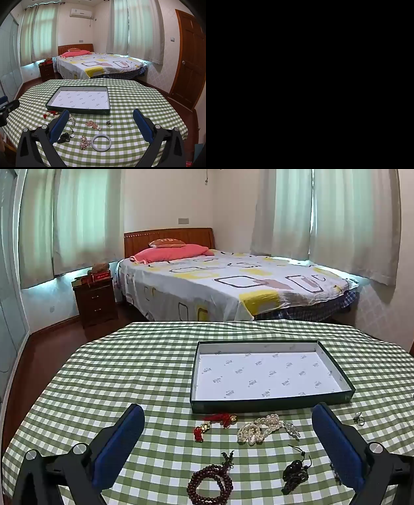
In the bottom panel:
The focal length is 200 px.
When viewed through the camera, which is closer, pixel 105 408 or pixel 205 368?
pixel 105 408

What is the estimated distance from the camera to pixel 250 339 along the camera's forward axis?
1.938ft

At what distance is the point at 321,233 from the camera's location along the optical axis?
5.014 ft

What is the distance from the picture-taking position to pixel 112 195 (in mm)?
1782

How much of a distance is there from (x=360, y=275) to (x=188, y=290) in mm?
1508

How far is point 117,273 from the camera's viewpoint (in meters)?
2.212

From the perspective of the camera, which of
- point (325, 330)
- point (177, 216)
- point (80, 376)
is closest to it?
point (80, 376)

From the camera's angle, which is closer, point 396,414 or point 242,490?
point 242,490

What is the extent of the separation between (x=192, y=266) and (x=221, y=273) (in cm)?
43.0

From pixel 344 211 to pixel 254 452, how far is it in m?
1.982

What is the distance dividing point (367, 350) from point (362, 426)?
0.355 meters

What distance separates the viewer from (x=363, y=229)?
1.166 meters

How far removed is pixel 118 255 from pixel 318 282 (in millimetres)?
2167

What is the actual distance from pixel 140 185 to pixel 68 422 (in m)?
2.834

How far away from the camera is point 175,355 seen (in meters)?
0.533

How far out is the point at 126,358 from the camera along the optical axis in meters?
0.531

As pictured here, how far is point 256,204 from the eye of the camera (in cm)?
198.5

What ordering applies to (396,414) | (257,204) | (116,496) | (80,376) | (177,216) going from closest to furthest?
(116,496), (396,414), (80,376), (257,204), (177,216)

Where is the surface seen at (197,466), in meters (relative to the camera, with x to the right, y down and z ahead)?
(-0.020, 0.192, 0.257)

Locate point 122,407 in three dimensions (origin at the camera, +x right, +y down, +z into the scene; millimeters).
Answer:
(-173, 137, 368)

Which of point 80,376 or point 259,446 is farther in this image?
point 80,376

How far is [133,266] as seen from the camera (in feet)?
6.029

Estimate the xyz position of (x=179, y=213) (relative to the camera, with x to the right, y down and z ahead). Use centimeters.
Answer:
(-43.2, -178.1, 252.9)
